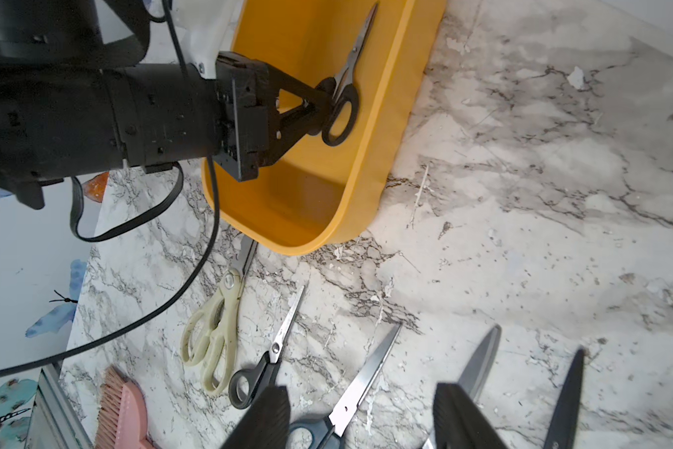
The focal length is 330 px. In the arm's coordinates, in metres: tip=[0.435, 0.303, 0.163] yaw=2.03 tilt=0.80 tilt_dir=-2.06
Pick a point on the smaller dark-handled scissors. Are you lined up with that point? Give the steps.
Smaller dark-handled scissors: pixel (258, 375)
Spot straight below the gripper: (468, 331)
Offset right in the picture ≈ -0.192 m
Offset up in the picture ≈ -0.054 m
Picture right, in the arm's axes = (cos(yaw), sin(yaw)) = (cos(2.03), sin(2.03)) = (-0.443, 0.896)
Picture up, in the arm's axes = (-sin(yaw), cos(yaw)) = (-0.896, -0.443)
Move = offset right · picture right + offset up · picture up = -0.192 · (-0.443, 0.896) + (-0.054) · (-0.896, -0.443) = (0.133, -0.148) m
New position = tip + move = (0.435, 0.303) + (0.133, -0.148) = (0.568, 0.155) m
Length of the move = √(0.133² + (-0.148)²) = 0.199 m
Lined up (within 0.02 m)? 0.199 ≥ 0.02, so no
